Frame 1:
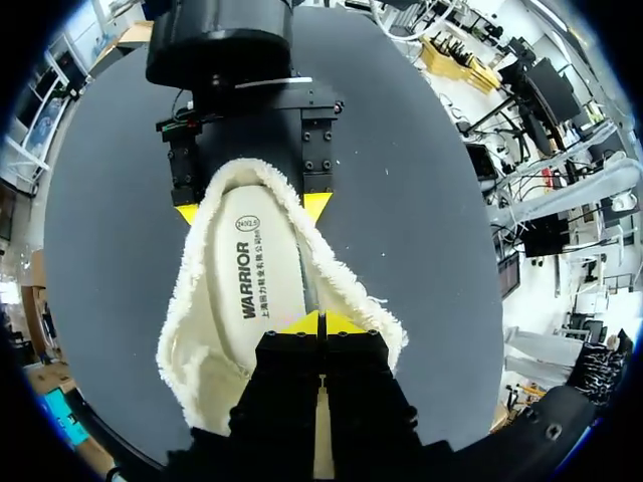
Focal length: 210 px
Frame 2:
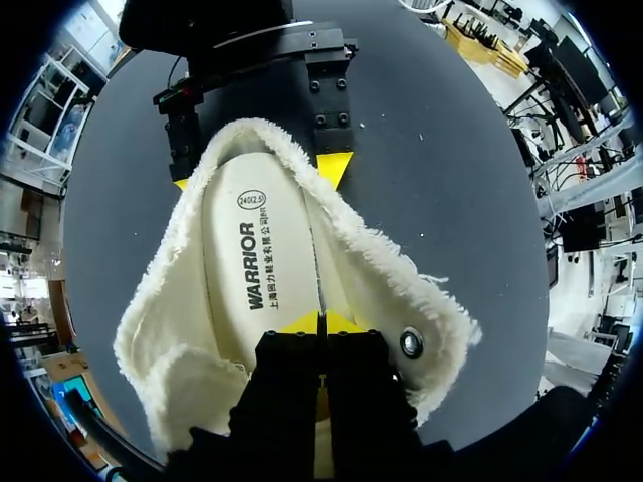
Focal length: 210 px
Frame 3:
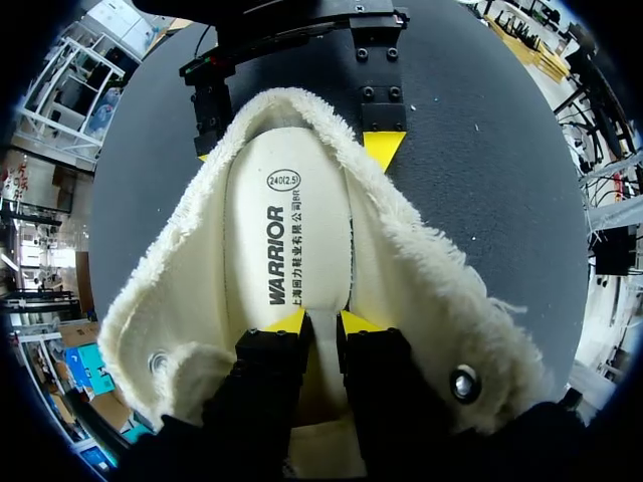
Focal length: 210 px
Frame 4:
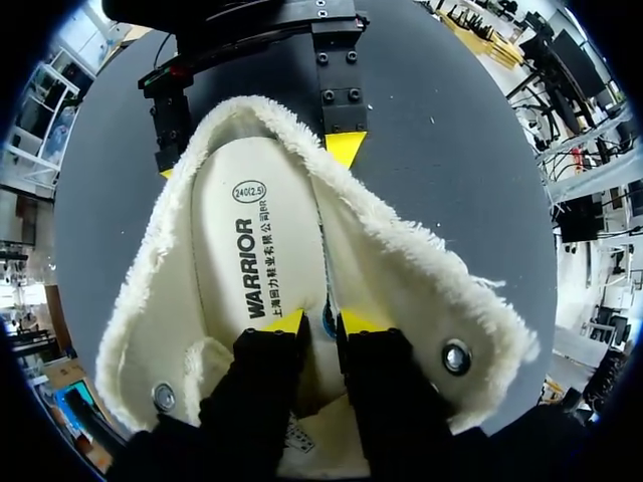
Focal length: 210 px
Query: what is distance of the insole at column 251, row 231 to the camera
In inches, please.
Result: about 4.1 inches
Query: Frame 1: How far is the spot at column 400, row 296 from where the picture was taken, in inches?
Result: about 7.0 inches
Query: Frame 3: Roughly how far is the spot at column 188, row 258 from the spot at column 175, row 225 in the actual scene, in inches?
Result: about 0.6 inches
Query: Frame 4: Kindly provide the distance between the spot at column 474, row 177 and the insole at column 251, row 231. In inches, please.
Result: about 6.2 inches
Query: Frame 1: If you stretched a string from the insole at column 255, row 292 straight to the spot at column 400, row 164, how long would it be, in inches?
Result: about 7.1 inches
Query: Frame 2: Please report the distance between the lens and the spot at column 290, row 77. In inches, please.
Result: about 6.1 inches
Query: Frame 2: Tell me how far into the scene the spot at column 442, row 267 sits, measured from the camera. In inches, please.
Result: about 5.4 inches
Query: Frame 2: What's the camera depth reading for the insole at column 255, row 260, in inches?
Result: about 4.5 inches
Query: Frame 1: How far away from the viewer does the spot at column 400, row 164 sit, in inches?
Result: about 7.9 inches
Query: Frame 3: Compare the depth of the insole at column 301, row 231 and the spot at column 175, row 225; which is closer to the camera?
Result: the spot at column 175, row 225
